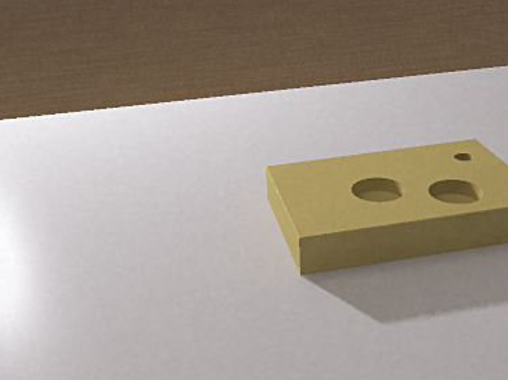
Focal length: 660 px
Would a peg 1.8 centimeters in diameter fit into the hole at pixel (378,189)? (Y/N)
Y
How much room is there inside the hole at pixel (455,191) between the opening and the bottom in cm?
0.8 centimeters
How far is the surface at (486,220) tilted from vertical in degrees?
0 degrees
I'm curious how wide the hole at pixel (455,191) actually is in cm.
2.5 centimeters
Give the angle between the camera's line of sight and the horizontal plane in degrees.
27 degrees
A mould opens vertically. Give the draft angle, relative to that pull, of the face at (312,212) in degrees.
90 degrees
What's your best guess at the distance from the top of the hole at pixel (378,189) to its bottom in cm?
0.7 centimeters
